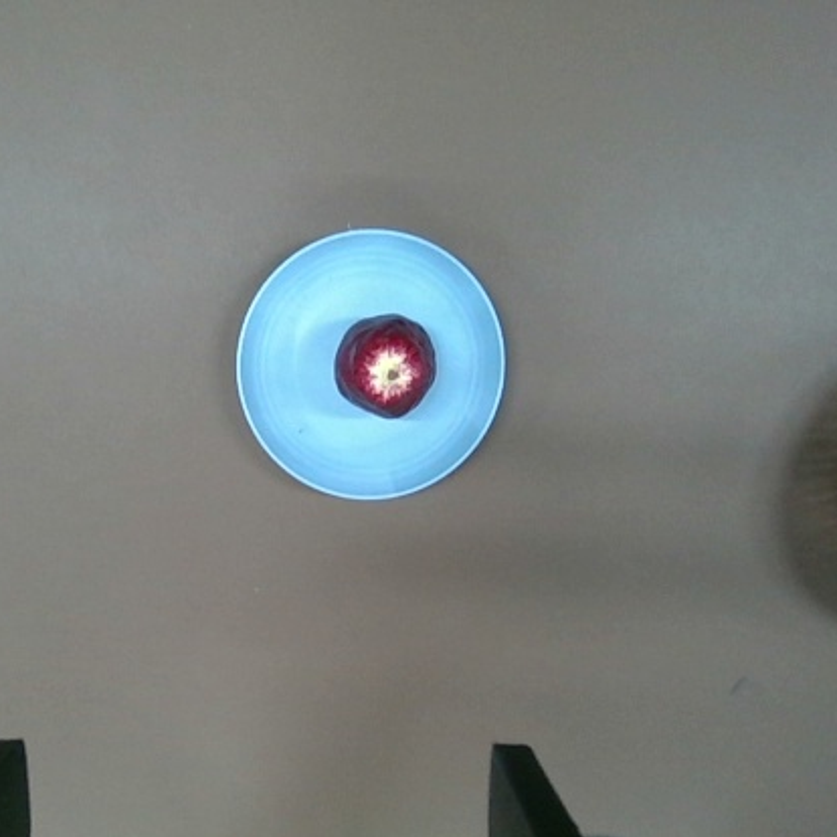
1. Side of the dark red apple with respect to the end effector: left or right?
Right.
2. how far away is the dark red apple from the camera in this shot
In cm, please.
Approx. 52.4 centimeters.
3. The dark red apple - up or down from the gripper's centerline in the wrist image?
Up.
